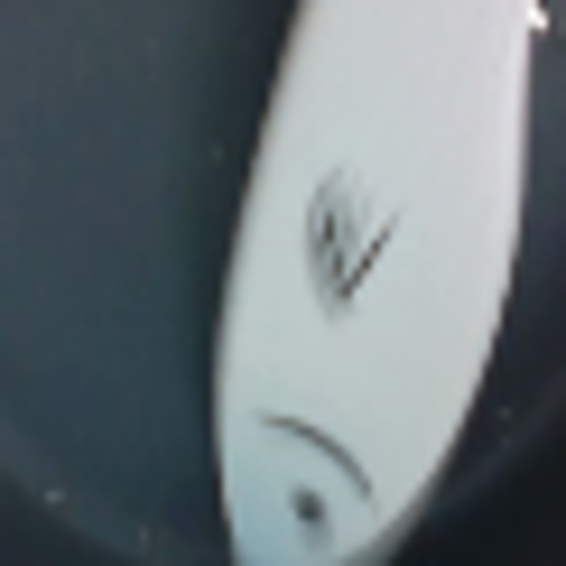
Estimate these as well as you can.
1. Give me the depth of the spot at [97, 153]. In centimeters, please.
approx. 15.9 cm
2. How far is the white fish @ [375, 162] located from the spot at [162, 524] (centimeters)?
approx. 5.5 cm
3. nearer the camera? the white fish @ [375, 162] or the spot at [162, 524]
the white fish @ [375, 162]
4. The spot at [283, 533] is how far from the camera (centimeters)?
approx. 15.5 cm
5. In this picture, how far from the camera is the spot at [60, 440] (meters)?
approx. 0.166 m
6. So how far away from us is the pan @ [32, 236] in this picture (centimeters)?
approx. 16.0 cm
